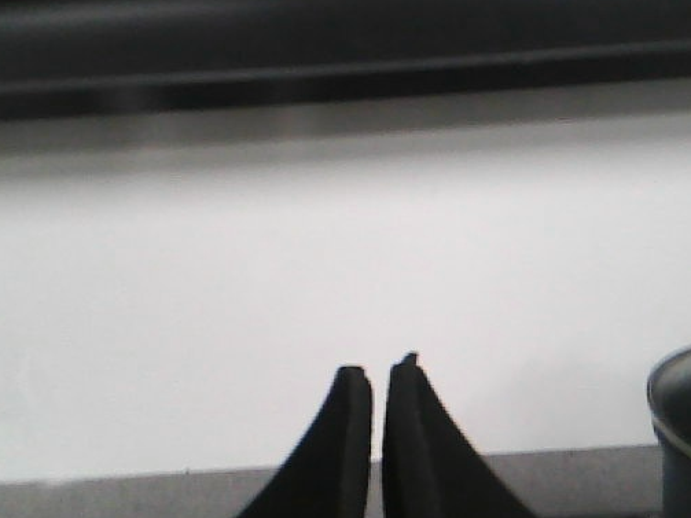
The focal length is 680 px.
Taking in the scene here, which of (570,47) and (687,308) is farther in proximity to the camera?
(687,308)

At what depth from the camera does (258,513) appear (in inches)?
2.67

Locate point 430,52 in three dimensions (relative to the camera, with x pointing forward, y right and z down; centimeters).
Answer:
(43.4, 5.6, -13.5)

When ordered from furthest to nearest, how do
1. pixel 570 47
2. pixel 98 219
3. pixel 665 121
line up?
pixel 98 219 → pixel 665 121 → pixel 570 47

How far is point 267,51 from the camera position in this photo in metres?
0.438

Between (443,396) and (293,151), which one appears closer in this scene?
(293,151)

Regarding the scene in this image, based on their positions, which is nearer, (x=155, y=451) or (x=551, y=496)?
(x=551, y=496)

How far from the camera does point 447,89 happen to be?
0.438 metres

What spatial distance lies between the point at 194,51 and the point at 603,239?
1.076 feet

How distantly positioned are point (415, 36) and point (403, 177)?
4.39 inches

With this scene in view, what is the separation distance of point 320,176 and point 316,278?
8.0 centimetres

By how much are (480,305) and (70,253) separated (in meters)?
0.318

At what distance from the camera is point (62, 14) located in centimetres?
45.1

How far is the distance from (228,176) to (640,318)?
0.337m

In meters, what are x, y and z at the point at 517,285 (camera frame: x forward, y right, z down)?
(0.525, 0.134, 0.020)

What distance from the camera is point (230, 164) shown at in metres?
0.512

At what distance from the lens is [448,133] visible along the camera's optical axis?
502mm

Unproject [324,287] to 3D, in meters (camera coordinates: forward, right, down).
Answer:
(0.533, -0.016, 0.022)

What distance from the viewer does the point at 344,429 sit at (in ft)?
0.290

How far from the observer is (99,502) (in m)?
0.552

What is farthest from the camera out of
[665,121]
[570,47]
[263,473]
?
[263,473]

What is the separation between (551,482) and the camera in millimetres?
515

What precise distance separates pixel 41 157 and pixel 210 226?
0.435 ft
